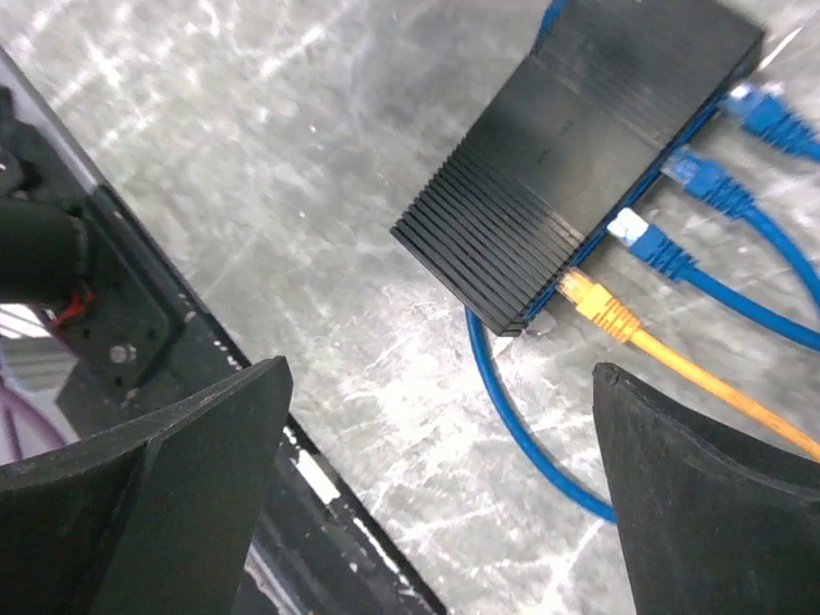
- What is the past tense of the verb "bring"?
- Brought
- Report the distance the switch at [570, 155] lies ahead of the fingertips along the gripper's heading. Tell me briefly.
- About 9.2 cm, forward only.
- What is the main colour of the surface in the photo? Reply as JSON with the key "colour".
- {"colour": "grey"}
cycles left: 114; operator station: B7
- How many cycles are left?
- 114 cycles
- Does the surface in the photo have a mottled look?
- Yes, it does.
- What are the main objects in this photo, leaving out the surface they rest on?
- Black ridged box, blue cables, yellow-orange cable, black gripper fingers
